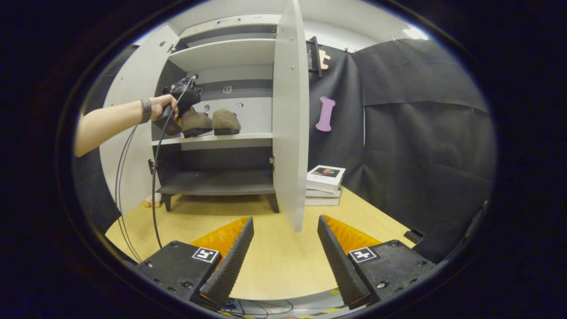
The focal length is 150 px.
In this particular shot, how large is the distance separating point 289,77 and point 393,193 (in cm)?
110.3

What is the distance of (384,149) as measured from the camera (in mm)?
878

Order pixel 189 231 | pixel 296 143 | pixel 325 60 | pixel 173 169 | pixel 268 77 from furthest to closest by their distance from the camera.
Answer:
pixel 325 60 > pixel 268 77 > pixel 173 169 > pixel 189 231 > pixel 296 143

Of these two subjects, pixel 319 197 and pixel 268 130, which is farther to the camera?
pixel 268 130

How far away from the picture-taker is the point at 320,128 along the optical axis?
1003 millimetres

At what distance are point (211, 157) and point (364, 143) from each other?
1.14 metres

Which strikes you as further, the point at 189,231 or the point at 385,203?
the point at 385,203

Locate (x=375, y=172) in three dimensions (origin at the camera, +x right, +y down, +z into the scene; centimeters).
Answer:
(75.1, 8.9, 99.0)

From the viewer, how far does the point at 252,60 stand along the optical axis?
52.5 cm

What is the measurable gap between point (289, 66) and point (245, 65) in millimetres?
544

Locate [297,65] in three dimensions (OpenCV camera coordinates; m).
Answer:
(0.020, -0.182, 0.179)

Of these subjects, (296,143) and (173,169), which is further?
(173,169)

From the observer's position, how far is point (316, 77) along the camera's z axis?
34.78 inches

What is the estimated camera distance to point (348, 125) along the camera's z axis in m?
1.01

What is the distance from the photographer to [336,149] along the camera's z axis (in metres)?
1.07

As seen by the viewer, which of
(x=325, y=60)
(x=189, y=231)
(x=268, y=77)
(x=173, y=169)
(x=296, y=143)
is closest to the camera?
(x=296, y=143)

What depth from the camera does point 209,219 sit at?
0.45 m

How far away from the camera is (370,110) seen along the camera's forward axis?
2.990ft

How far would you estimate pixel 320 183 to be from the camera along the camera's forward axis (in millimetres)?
609

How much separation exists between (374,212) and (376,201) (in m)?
0.61

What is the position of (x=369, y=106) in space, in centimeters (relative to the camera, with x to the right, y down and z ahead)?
(68.3, -51.1, 90.3)

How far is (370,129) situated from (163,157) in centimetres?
134.1

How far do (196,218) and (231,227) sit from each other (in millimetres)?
470
